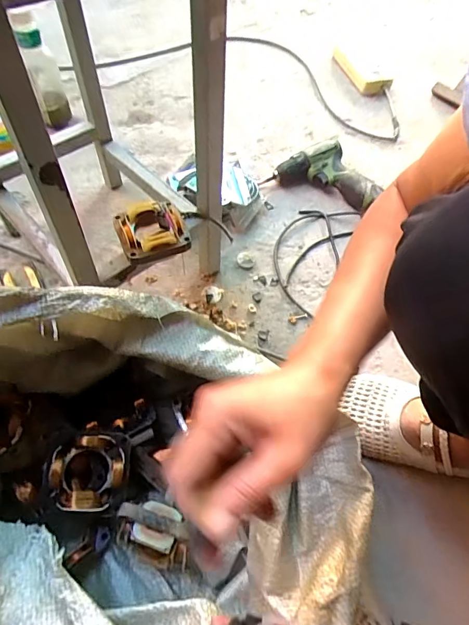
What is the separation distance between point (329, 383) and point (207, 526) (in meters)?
0.11

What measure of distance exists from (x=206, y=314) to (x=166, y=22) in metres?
0.76

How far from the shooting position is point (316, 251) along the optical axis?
714 millimetres

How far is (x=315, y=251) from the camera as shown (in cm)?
71.4

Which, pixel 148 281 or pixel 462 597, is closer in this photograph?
pixel 462 597

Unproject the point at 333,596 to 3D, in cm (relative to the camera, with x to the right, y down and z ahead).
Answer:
(8.1, 23.2, 33.7)

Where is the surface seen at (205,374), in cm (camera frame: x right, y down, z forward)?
(-3.1, 6.5, 42.8)

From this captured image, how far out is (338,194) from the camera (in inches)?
30.74

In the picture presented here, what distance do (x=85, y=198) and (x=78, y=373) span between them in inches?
16.24

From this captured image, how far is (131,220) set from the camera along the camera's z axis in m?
0.51

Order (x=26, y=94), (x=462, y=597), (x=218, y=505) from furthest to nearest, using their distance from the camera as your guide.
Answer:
(x=462, y=597) > (x=26, y=94) > (x=218, y=505)

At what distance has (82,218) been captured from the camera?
2.318 ft

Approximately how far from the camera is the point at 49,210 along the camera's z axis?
387mm

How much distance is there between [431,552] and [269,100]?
90.9 centimetres

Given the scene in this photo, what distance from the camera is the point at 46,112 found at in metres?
0.80

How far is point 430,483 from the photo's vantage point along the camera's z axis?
1.671 feet

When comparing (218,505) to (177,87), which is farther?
(177,87)

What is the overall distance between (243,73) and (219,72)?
2.123ft

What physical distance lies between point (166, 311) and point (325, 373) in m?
0.22

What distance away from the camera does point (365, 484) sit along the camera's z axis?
40.1 centimetres

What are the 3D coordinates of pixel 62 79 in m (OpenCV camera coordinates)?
(-0.370, -0.500, 0.881)

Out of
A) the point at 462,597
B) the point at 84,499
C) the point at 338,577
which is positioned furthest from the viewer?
the point at 462,597

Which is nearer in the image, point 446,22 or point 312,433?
point 312,433
